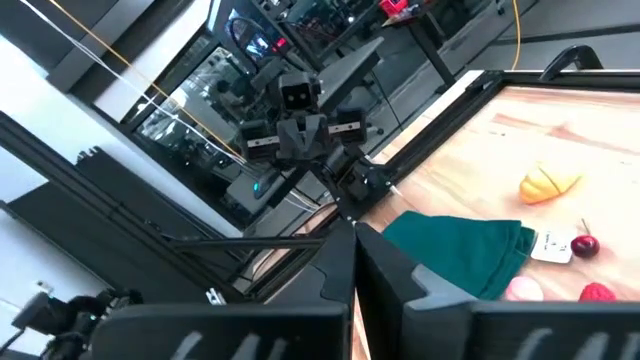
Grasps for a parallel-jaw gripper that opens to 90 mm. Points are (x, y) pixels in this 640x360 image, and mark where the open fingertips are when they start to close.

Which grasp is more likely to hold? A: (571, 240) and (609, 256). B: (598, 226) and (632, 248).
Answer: A

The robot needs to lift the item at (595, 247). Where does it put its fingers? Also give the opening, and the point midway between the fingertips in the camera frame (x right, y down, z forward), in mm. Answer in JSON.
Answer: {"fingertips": [[568, 235], [610, 268]], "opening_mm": 54, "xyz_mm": [266, 72, 326]}

